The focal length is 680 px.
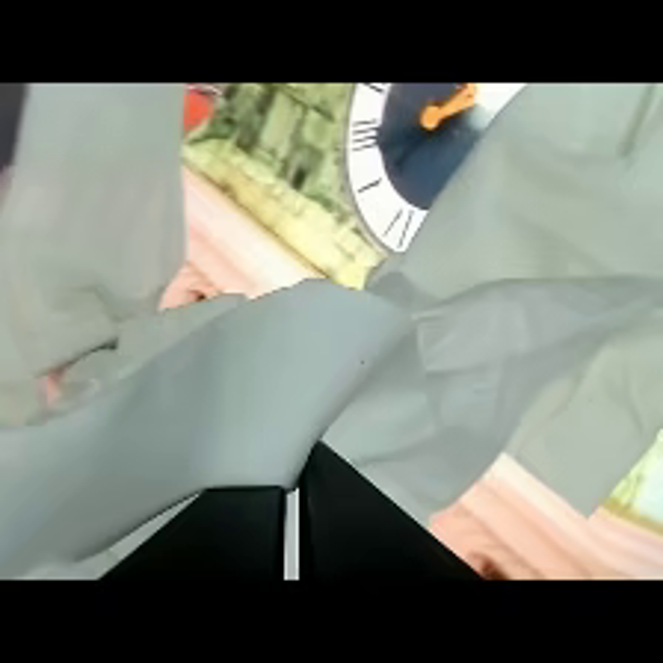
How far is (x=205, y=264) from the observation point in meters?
0.409

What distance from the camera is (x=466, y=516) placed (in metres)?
0.388

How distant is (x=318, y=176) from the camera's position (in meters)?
0.396

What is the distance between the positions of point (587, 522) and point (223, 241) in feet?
0.860

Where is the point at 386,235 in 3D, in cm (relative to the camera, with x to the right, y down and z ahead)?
(5.6, -7.6, 38.7)

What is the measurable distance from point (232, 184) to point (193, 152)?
31mm

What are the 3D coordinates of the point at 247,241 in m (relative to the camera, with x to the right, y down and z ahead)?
(-0.024, -0.076, 0.405)

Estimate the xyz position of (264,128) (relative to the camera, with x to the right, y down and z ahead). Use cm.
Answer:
(-1.3, -14.1, 40.1)

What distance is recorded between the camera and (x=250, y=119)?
402 millimetres

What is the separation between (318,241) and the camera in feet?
1.304

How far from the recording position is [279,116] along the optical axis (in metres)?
0.399

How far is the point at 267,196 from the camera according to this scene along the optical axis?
15.84 inches

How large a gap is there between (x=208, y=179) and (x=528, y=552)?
0.286 metres

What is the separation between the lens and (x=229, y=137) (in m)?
0.405

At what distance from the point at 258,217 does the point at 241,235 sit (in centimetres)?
1.5

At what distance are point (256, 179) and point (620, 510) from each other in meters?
0.278

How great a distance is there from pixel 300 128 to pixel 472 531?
254mm

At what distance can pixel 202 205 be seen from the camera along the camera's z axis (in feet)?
1.340
